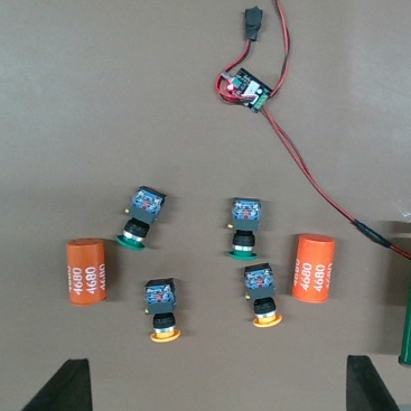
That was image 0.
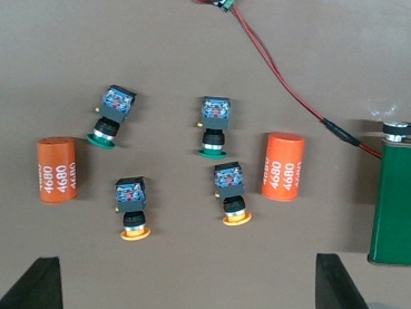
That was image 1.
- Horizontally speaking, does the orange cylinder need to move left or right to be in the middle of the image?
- Left.
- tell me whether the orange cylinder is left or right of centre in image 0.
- Right.
